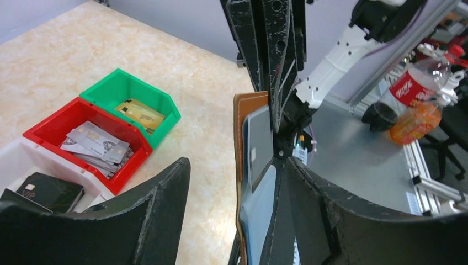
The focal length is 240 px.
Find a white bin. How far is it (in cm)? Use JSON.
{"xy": [26, 158], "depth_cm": 41.6}
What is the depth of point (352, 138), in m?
0.803
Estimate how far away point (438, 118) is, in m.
0.765
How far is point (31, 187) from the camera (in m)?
0.400
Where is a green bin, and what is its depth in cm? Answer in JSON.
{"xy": [121, 86], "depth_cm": 57.7}
